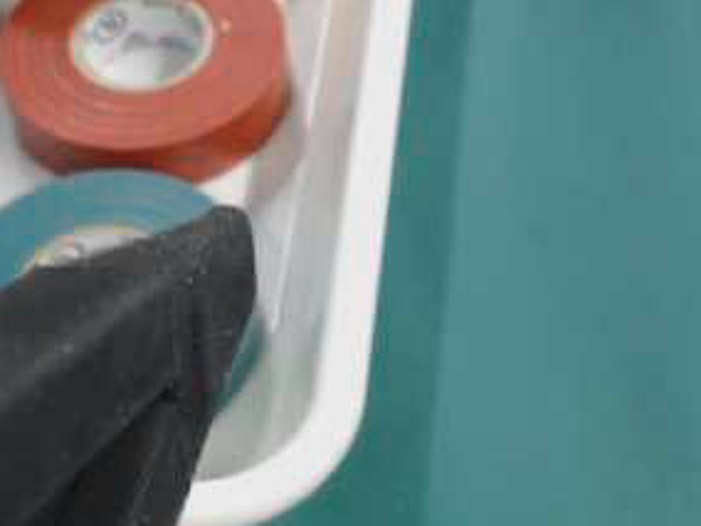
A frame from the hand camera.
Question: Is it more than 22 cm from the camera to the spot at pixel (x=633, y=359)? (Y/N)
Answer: Y.

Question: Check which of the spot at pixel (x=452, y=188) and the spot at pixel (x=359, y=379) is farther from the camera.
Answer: The spot at pixel (x=452, y=188).

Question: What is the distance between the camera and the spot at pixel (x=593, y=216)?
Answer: 40.0 cm.

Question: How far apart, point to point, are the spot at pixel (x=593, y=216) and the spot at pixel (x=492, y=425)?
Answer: 6.8 cm.

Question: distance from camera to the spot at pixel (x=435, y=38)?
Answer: 43.9 cm.

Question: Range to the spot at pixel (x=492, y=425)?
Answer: 36.5 cm.

